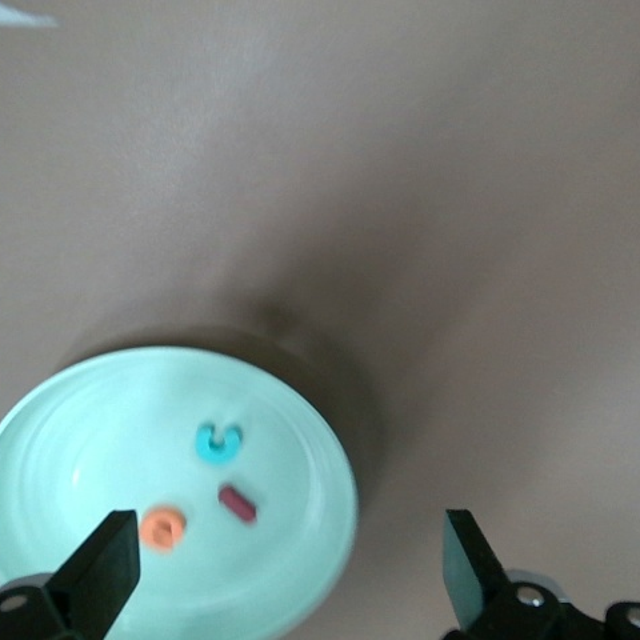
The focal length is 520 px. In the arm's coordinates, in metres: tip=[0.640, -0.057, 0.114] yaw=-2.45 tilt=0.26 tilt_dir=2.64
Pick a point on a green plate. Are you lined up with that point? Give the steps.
Green plate: at (28, 454)
Where the gripper would land: (284, 385)
Offset right in the image ≈ -0.135 m
Offset up in the image ≈ -0.035 m
Image right, in the arm's axes = (cos(yaw), sin(yaw)) = (cos(-2.45), sin(-2.45)) = (-0.770, -0.638)
Image up, in the arm's axes = (-sin(yaw), cos(yaw)) = (0.638, -0.770)
Move = offset right * image right + offset up * image up = -0.135 * (-0.770, -0.638) + (-0.035) * (0.638, -0.770) = (0.082, 0.113) m
Goal = tip + move = (0.640, -0.057) + (0.082, 0.113) = (0.722, 0.056) m
Length of the move = sqrt(0.082^2 + 0.113^2) = 0.140 m
Lined up (within 0.02 m)? 0.140 >= 0.02, so no
